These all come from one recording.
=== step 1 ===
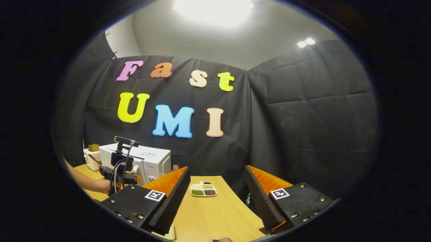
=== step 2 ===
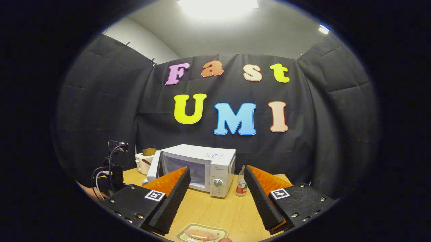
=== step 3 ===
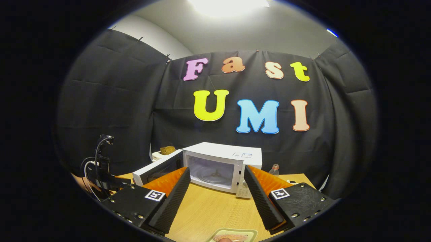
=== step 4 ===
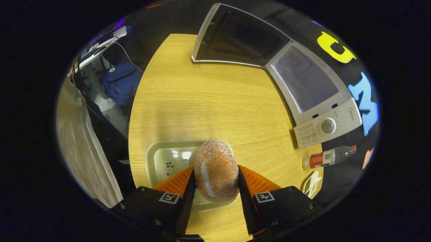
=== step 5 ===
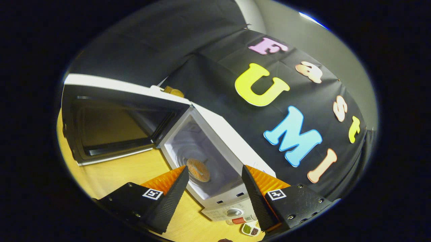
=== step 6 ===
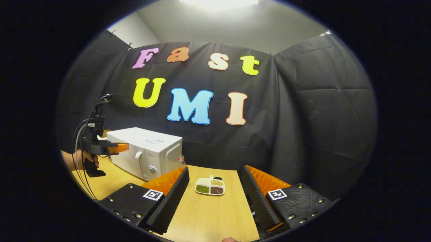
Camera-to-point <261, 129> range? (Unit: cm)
79.3 cm
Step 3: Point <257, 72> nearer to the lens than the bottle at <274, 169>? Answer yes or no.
no
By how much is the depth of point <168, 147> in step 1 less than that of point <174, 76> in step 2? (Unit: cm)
17.6 cm
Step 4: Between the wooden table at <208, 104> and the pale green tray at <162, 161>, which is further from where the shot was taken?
the wooden table
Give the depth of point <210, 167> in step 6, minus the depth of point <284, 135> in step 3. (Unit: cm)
11.3 cm
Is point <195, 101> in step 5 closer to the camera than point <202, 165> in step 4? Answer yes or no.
no
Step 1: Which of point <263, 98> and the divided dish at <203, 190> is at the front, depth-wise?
the divided dish at <203, 190>
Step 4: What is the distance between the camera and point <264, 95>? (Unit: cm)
31.5 cm
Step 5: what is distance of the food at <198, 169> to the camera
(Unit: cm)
34.0 cm
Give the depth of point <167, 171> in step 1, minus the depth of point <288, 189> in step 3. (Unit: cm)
50.6 cm
